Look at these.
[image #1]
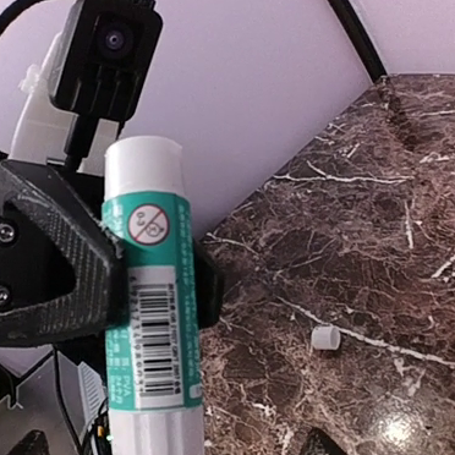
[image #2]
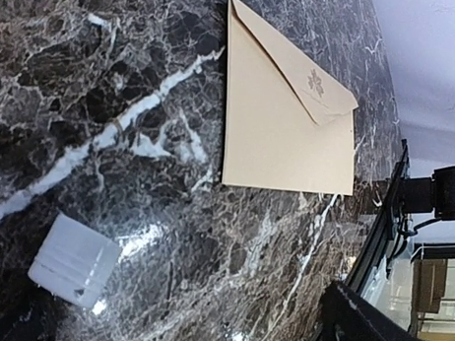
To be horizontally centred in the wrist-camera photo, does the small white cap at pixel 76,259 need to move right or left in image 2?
right
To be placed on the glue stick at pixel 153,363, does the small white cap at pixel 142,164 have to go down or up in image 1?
down
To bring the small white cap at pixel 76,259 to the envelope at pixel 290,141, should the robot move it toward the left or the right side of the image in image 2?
right
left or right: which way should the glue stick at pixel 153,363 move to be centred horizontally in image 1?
right
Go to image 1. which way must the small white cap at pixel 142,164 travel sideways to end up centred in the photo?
right
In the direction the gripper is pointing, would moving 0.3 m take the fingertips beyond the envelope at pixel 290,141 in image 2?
yep
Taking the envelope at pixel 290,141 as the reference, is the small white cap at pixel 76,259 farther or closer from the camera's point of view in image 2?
closer
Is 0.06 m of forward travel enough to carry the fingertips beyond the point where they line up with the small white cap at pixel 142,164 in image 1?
yep
